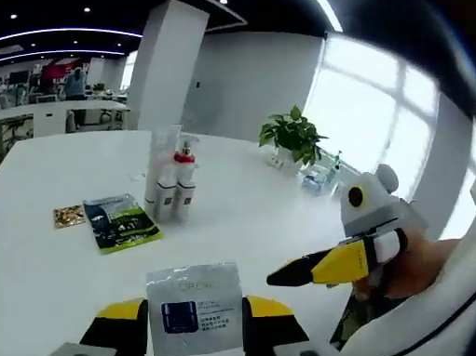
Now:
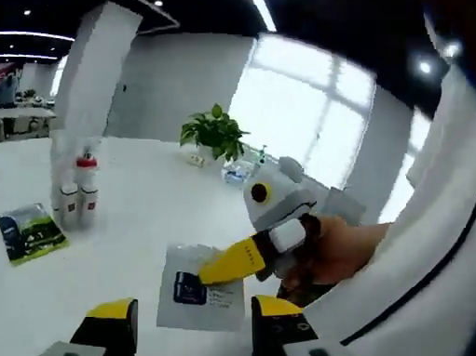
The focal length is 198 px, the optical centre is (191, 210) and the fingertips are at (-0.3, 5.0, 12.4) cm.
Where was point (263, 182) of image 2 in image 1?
[361, 188]
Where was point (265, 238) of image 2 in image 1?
[370, 246]
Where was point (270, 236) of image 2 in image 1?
[374, 245]
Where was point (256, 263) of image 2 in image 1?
[363, 270]
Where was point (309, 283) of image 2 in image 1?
[380, 295]
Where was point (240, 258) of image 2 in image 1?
[351, 264]
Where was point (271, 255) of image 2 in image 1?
[372, 264]
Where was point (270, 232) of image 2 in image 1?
[374, 241]
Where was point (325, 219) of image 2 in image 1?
[409, 232]
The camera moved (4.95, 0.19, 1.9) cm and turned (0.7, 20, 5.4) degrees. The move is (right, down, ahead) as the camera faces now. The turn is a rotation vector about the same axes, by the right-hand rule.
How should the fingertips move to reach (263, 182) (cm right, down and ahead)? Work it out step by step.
Same point in image 1: (361, 188)
Lens distortion: too large to triangulate
Estimated depth ≈ 21.2 cm
Right of the camera ≈ 8.1 cm
Down from the camera ≈ -3.2 cm
Offset = (right, down, depth) - fingertips = (8.1, -3.2, 21.2) - (-0.3, 5.0, 12.4) = (8.4, -8.2, 8.8) cm
Between the fingers? no
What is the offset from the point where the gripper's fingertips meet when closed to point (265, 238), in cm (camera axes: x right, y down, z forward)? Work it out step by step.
Same point in image 1: (370, 246)
Lens distortion: too large to triangulate
Estimated depth ≈ 14.9 cm
Right of the camera ≈ 5.9 cm
Down from the camera ≈ 2.2 cm
Offset = (right, down, depth) - fingertips = (5.9, 2.2, 14.9) - (-0.3, 5.0, 12.4) = (6.2, -2.8, 2.5) cm
Between the fingers? no
